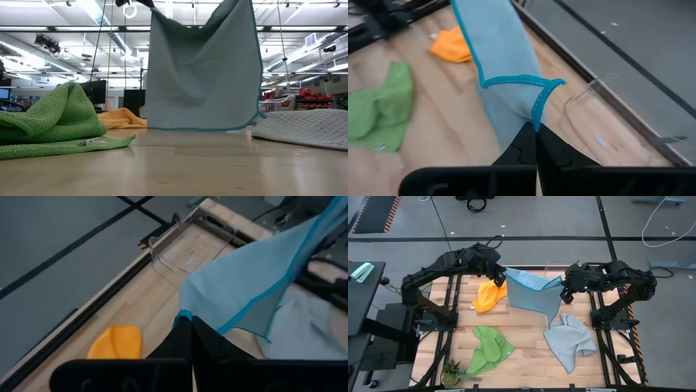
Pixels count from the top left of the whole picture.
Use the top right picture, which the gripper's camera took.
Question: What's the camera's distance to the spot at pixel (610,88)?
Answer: 52.1cm or so.

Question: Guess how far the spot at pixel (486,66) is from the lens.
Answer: I'd say 16.3cm.

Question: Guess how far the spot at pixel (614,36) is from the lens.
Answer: Roughly 172.7cm.

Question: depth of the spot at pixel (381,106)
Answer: Maybe 42.4cm.

